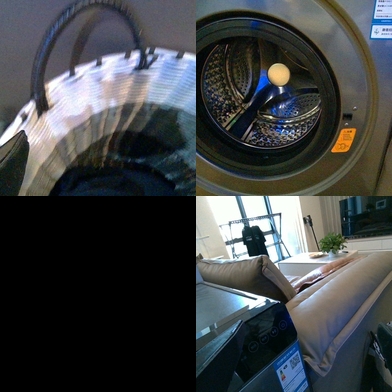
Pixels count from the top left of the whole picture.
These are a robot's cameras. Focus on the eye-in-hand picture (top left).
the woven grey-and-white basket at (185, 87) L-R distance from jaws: Right 113mm.
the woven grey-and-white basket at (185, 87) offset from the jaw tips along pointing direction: 184mm.
